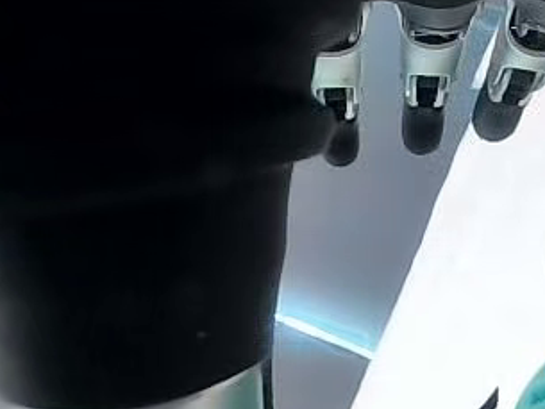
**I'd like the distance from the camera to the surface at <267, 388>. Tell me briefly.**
Looks like 7.8 centimeters.

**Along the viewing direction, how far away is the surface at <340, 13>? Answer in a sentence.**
I'd estimate 6.5 centimeters.

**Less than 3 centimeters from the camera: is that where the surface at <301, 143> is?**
No

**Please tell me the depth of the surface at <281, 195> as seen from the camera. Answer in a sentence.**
The camera is 7.0 centimeters from the surface at <281, 195>.

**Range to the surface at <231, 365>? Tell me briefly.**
Close to 6.9 centimeters.

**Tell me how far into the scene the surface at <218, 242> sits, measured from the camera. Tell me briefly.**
Roughly 6.5 centimeters.

